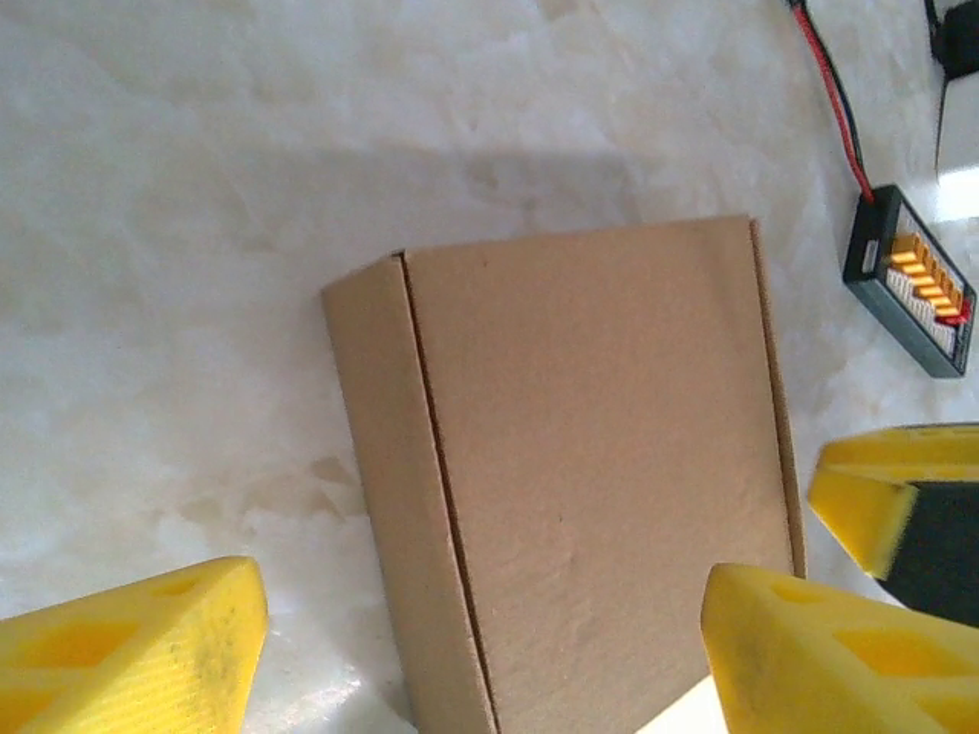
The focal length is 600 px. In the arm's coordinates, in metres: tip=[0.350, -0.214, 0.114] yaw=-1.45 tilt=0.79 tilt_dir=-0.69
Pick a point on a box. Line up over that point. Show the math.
Box: pixel (595, 459)
Going straight down, the gripper lands at: (281, 504)
Gap right in the image ≈ 0.074 m
Gap up in the image ≈ 0.013 m
Image right, in the arm's axes = (cos(yaw), sin(yaw)) = (cos(-1.45), sin(-1.45)) = (0.121, -0.993)
Image up, in the arm's axes = (-sin(yaw), cos(yaw)) = (0.993, 0.121)
Move = gap right * image right + gap up * image up = 0.074 * (0.121, -0.993) + 0.013 * (0.993, 0.121) = (0.022, -0.072) m
Target = tip + move = (0.350, -0.214) + (0.022, -0.072) = (0.372, -0.286) m
Distance to move = sqrt(0.022^2 + (-0.072)^2) = 0.075 m
Lined up before moving (within 0.02 m)? 0.075 >= 0.02, so no
